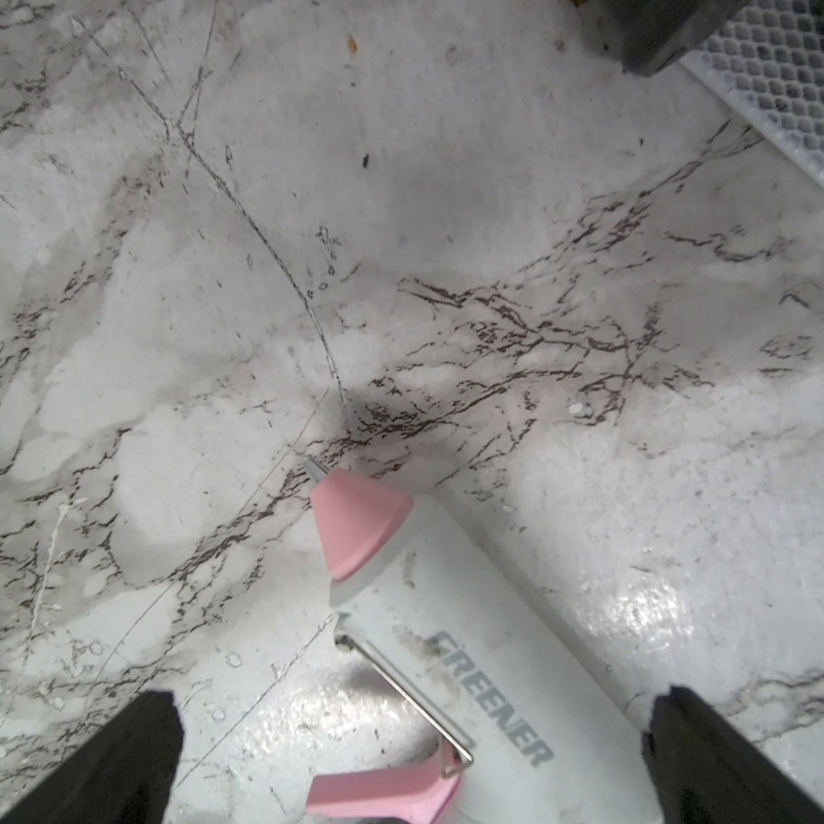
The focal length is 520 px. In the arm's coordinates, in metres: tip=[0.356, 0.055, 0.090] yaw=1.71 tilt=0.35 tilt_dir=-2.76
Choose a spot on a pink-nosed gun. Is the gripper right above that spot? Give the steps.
Pink-nosed gun: at (462, 606)
Where the gripper would land: (431, 619)
Gap right in the picture ≈ 0.007 m
Gap up in the picture ≈ 0.002 m
Picture right, in the arm's axes = (cos(yaw), sin(yaw)) = (cos(1.71), sin(1.71)) = (-0.139, 0.990)
Picture up, in the arm's axes = (-sin(yaw), cos(yaw)) = (-0.990, -0.139)
Move = gap right × picture right + gap up × picture up = 0.007 × (-0.139, 0.990) + 0.002 × (-0.990, -0.139) = (-0.003, 0.007) m
New position = tip + move = (0.356, 0.055) + (-0.003, 0.007) = (0.353, 0.062) m
Length of the move = √((-0.003)² + 0.007²) = 0.008 m
Lined up (within 0.02 m)? 0.008 < 0.02, so yes
